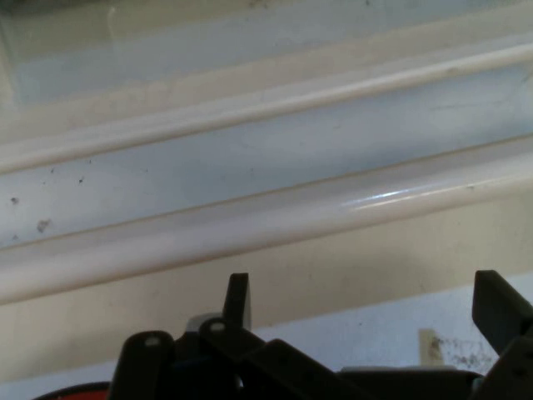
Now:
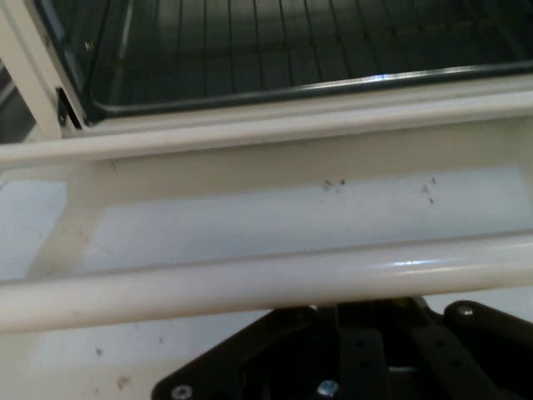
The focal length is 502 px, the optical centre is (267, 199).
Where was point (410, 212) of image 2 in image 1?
[346, 23]
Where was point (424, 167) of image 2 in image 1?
out of view
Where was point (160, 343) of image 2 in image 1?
[82, 186]
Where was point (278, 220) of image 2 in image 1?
[201, 48]
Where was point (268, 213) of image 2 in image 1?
[190, 43]
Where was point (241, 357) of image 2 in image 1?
on the gripper
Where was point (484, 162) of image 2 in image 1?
out of view
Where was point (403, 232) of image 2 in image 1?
[338, 43]
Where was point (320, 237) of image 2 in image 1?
[248, 60]
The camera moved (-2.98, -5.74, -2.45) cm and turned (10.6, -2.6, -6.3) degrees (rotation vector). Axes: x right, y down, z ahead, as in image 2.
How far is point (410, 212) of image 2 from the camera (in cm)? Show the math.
In image 1: (346, 23)
Lens distortion: small
Without the rotation = (346, 23) rotated by (-10.6, 2.6, 6.3) degrees = (379, 131)
Parallax in y = 131 - 212 = -81 px
Pixels from centre = 131 - 199 = -68 px
Depth = (focal length * move down - pixels from centre * move ahead) / parallax = (502 * (-5.74) - (-68) * (-2.45)) / (-81) = (-2881.48 - 166.6) / (-81) = -3048.08 / (-81) = 37.6 cm
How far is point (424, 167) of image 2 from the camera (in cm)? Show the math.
In image 1: out of view, so can't triangulate
Depth by eye: about 40.6 cm
